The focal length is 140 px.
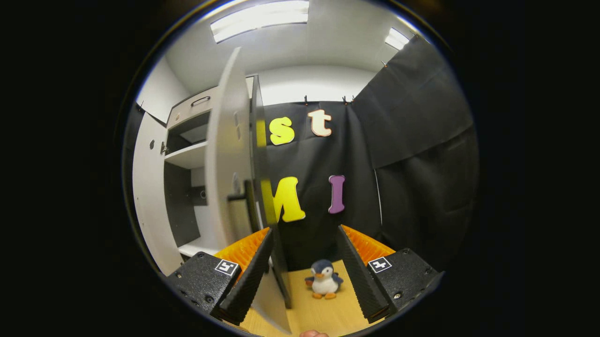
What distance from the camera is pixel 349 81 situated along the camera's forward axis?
1150 millimetres

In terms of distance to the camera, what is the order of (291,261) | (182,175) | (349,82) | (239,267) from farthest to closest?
(349,82)
(291,261)
(182,175)
(239,267)

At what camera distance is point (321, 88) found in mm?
1094

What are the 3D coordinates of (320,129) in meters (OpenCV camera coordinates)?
(0.149, -0.424, 0.998)

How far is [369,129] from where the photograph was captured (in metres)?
0.941

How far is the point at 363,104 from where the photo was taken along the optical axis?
90.7 centimetres

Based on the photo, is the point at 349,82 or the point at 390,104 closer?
the point at 390,104

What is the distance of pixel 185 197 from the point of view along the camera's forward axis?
588 mm

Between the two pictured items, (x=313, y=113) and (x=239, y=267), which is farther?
(x=313, y=113)

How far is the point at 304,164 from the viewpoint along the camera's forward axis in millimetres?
942

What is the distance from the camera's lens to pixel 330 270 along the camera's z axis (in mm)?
451

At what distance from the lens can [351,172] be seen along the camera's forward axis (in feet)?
3.269

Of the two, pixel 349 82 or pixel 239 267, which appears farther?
pixel 349 82

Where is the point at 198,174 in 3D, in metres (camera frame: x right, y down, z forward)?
(-0.597, -0.036, 0.668)

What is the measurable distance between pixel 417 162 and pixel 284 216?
0.919m

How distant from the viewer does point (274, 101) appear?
39.03 inches

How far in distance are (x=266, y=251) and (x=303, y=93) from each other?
1346 millimetres

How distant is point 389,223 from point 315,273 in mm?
752

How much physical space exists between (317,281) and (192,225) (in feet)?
2.454

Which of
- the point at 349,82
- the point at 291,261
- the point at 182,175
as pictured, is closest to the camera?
the point at 182,175

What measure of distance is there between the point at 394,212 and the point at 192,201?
1342mm

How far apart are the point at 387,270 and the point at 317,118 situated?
113.3 cm

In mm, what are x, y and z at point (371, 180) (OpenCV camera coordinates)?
(544, 10, 989)
